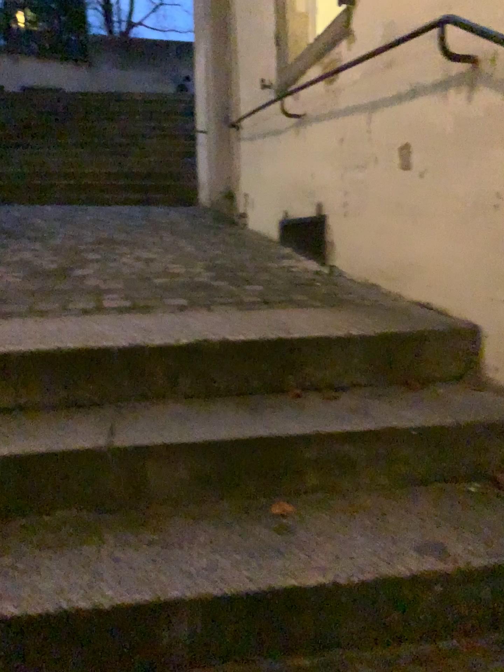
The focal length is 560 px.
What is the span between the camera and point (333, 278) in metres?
2.44

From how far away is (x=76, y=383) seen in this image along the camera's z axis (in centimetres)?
147

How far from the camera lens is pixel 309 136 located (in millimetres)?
2855

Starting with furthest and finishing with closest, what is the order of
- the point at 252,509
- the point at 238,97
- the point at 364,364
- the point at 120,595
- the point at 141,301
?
the point at 238,97, the point at 141,301, the point at 364,364, the point at 252,509, the point at 120,595

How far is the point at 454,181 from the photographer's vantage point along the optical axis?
1674mm

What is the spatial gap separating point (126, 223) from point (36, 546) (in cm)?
335

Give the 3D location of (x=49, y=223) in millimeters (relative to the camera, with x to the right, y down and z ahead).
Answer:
(-1485, -779, 4152)

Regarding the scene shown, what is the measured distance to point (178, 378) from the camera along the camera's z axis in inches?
59.8

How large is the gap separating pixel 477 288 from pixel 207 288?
0.98 m

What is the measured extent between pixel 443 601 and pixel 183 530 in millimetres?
524

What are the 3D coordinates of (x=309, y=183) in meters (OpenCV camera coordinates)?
(0.30, -0.74, 2.88)

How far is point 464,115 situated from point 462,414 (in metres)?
0.85

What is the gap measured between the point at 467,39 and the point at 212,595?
1.54m

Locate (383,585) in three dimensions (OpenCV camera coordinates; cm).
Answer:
(25, 48, 105)

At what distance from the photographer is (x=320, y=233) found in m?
2.79

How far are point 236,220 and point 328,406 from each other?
122 inches

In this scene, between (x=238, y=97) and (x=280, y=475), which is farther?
(x=238, y=97)

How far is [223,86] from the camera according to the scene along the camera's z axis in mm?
4695

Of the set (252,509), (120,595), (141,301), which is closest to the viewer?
(120,595)

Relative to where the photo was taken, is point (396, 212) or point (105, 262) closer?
point (396, 212)

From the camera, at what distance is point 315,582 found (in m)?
1.04

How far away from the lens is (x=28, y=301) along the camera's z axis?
6.36 ft

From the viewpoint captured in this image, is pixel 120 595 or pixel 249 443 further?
pixel 249 443
